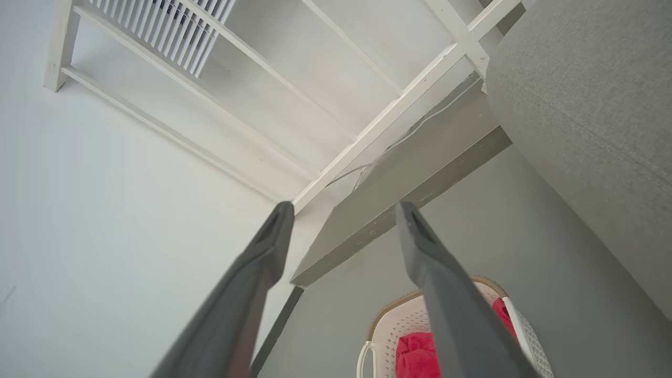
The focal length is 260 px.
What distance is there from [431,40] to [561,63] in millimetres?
709

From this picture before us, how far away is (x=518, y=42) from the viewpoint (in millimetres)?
327

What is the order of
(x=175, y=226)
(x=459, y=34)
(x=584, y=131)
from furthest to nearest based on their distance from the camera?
(x=175, y=226) → (x=459, y=34) → (x=584, y=131)

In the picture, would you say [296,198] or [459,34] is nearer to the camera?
[459,34]

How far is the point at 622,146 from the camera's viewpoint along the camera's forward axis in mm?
185

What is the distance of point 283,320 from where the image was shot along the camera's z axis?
1061mm

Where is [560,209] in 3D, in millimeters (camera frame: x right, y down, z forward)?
(427, 41, 475)

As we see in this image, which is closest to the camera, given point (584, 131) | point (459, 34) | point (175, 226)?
point (584, 131)

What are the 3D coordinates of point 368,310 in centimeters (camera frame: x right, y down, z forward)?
(9.4, 35.4, 74.0)

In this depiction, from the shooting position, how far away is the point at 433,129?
0.855 metres

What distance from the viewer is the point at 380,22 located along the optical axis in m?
0.830

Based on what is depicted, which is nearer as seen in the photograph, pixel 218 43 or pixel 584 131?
pixel 584 131

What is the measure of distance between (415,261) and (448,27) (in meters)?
0.737

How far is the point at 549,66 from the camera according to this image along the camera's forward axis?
0.268 metres

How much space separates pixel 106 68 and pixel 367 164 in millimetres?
960

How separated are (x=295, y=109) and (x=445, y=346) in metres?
1.033

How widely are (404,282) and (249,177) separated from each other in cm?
64.2

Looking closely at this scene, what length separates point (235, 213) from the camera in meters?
0.966

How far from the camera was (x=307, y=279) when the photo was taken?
1059 mm

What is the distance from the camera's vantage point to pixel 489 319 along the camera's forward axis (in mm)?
59

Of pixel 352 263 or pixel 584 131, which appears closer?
pixel 584 131

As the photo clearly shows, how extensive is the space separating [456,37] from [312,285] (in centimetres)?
97.8

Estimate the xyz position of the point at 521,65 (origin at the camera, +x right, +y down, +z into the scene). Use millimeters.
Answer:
(229, -152, 309)
